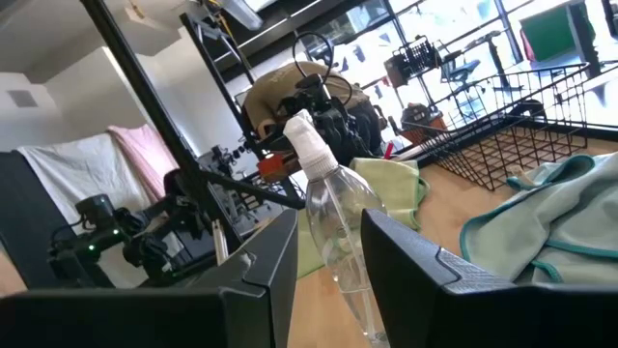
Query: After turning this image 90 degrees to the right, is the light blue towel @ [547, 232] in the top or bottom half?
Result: Bottom.
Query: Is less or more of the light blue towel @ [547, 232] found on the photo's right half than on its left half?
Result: More.
